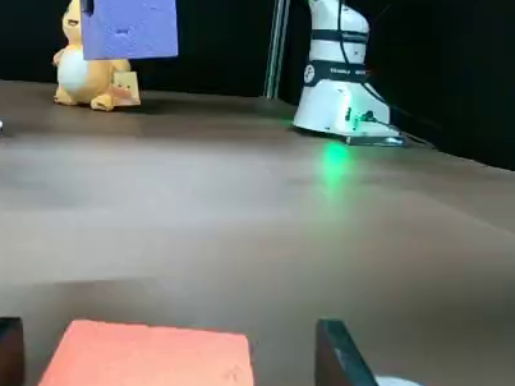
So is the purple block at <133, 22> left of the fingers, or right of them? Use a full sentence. To reach the purple block at <133, 22>, the hand has to go left.
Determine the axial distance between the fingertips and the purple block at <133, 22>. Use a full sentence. Depth-wise, along the approach, the purple block at <133, 22> lies in front of the fingers by 22.4 cm.
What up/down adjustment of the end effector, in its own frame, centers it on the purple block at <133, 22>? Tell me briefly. Move 12.7 cm up.
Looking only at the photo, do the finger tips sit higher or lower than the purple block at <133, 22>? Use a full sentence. The finger tips are lower in the photo.
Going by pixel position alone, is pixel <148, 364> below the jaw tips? Yes.
